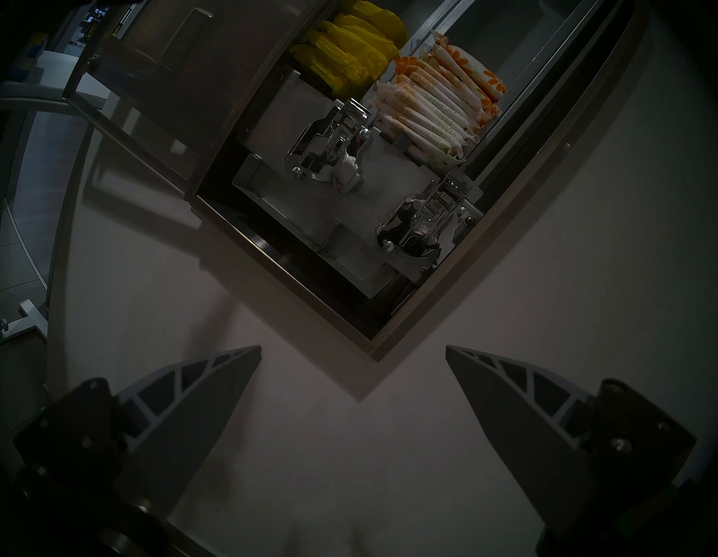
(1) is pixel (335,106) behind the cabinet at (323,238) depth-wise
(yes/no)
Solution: No.
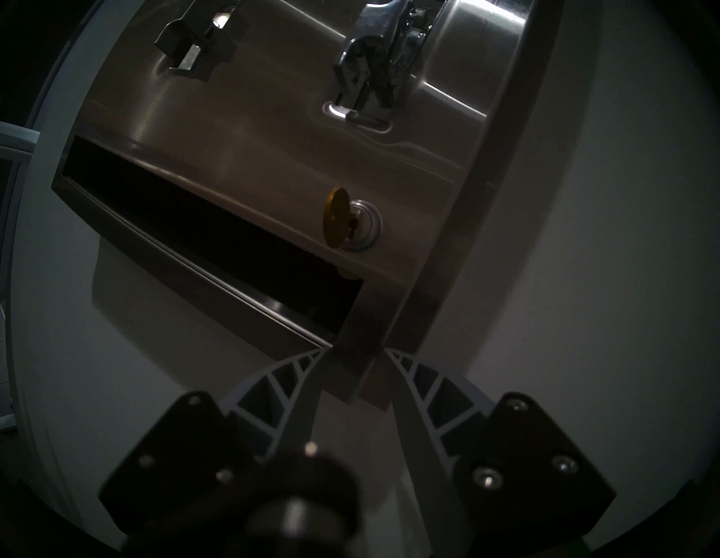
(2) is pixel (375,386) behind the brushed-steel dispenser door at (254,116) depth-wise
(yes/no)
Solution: Yes.
